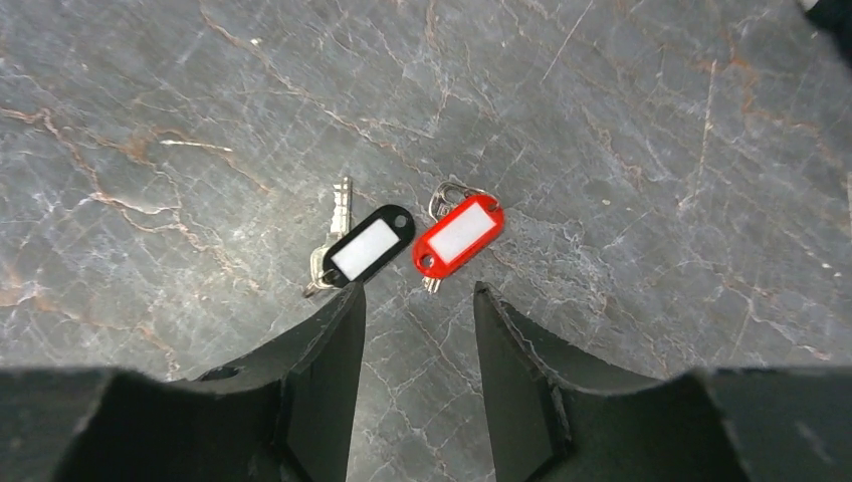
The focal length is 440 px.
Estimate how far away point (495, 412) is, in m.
0.103
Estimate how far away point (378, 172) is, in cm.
20.8
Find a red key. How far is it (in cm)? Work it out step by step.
Location: (468, 228)
Opposite edges: (419, 269), (499, 203)
Span in pixels = √((499 - 419)² + (269 - 203)²) = 104 px
Actual span ≈ 4.8 cm
Depth = focal length × actual span / span in pixels = 440 × 4.8 / 104 = 20.3 cm
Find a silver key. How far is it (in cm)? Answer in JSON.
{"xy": [342, 220], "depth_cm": 20.3}
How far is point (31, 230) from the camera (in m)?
0.197
